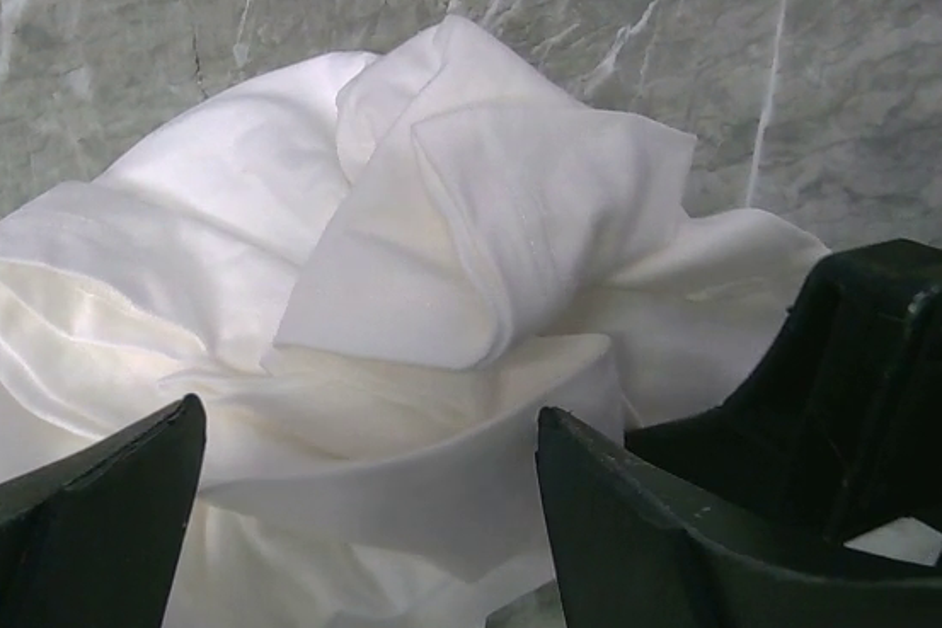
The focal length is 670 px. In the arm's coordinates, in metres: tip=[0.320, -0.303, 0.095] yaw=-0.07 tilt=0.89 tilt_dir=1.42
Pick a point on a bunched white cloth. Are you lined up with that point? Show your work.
Bunched white cloth: at (414, 235)
Going straight down, the gripper lands at: (365, 413)
Offset right in the picture: about 0.011 m
Offset up in the picture: about 0.044 m
Picture right, in the arm's axes = (cos(yaw), sin(yaw)) = (cos(-0.07), sin(-0.07)) = (0.998, -0.070)
Picture up, in the arm's axes = (-sin(yaw), cos(yaw)) = (0.070, 0.998)
Move = offset right * picture right + offset up * picture up = 0.011 * (0.998, -0.070) + 0.044 * (0.070, 0.998) = (0.014, 0.043) m
New position = tip + move = (0.320, -0.303) + (0.014, 0.043) = (0.334, -0.260) m
Distance to move = sqrt(0.014^2 + 0.043^2) = 0.045 m
Lined up (within 0.02 m)? 0.045 >= 0.02, so no
